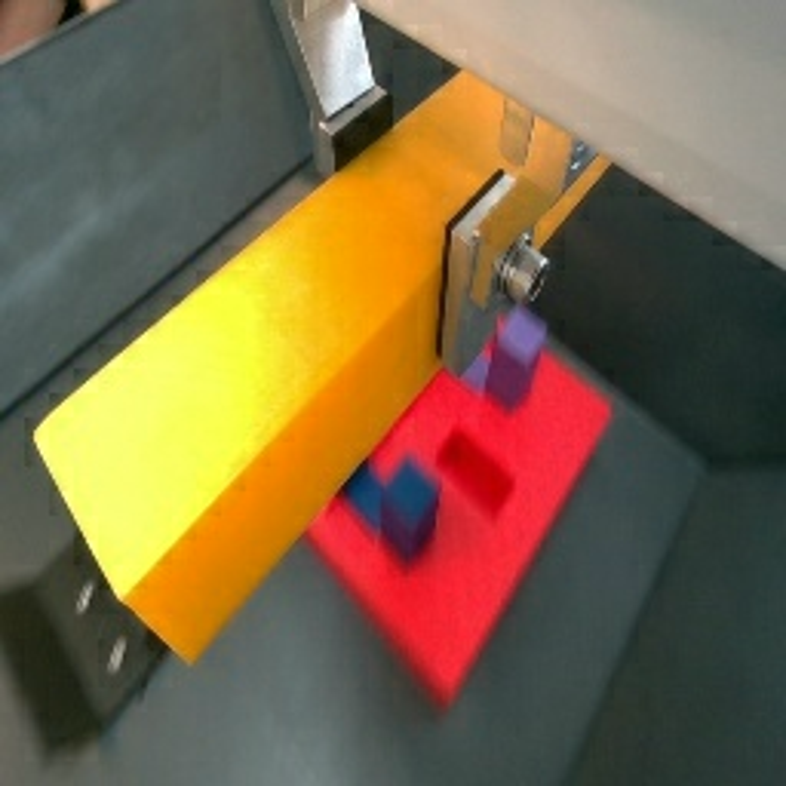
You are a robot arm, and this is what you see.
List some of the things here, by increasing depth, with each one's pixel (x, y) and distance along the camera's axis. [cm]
purple block: [409, 505], 31.9 cm
purple block: [520, 342], 37.5 cm
blue block: [363, 492], 39.2 cm
red board: [505, 477], 39.6 cm

